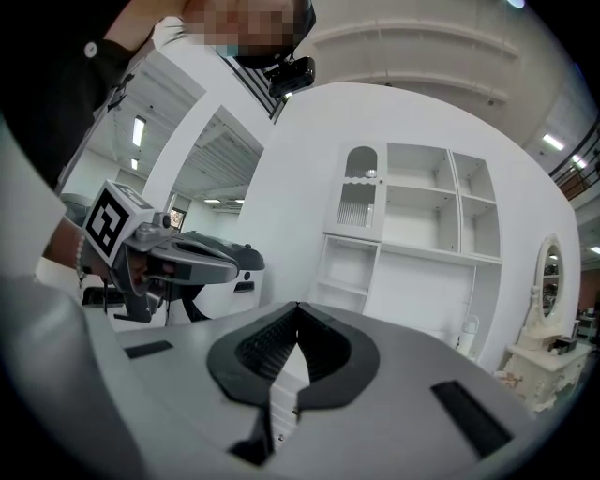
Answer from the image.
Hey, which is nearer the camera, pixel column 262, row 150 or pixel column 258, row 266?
pixel column 258, row 266
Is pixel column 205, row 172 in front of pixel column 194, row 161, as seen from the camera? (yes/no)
no
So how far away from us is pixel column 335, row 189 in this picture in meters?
~0.78 meters
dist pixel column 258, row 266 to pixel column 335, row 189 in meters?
~0.68 meters
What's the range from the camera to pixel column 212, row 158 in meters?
~2.47 meters
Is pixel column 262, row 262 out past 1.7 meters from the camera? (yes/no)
no
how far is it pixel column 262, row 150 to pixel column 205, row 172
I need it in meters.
~2.36 meters
